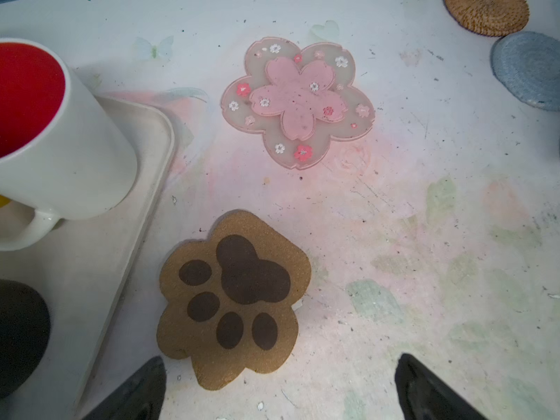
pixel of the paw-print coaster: <235, 301>
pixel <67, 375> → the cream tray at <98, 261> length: 0.076 metres
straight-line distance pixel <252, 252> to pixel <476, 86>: 0.302 metres
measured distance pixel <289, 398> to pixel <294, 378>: 0.012 metres
